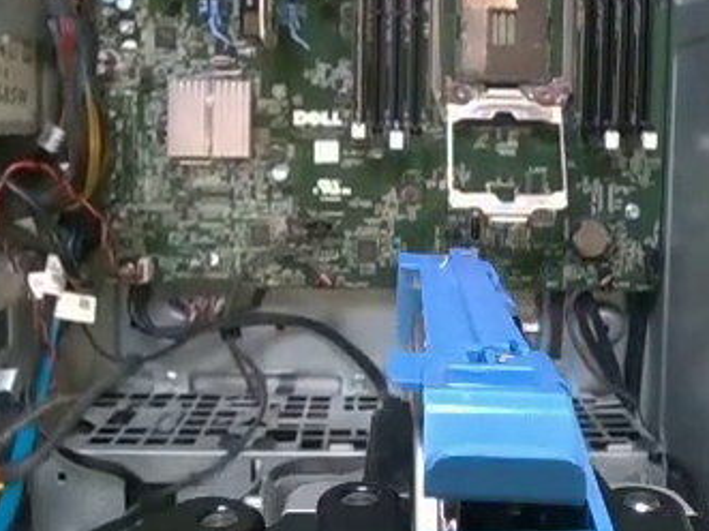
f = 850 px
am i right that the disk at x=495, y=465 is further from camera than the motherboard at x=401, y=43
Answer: No
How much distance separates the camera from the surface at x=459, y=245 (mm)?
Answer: The range from the camera to the surface at x=459, y=245 is 473 mm.
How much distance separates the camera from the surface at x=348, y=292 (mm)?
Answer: Looking through the camera, the surface at x=348, y=292 is about 488 mm away.
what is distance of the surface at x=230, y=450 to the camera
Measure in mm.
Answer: The depth of the surface at x=230, y=450 is 416 mm.
